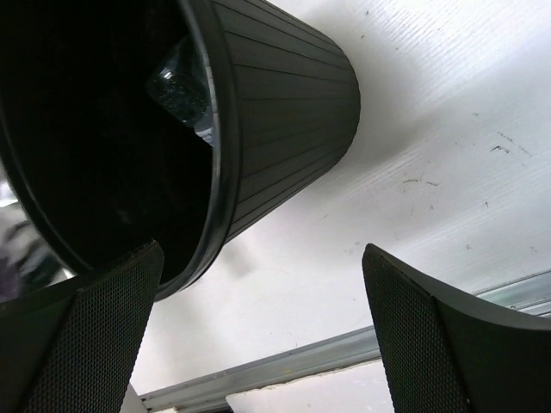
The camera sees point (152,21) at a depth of 30.1 centimeters.
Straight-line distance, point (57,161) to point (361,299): 37.7 centimeters.
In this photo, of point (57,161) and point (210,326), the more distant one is point (210,326).
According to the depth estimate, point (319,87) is 26.0 centimeters from the camera.
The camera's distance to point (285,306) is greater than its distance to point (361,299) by 7.2 centimeters.
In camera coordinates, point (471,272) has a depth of 36.4 centimeters.
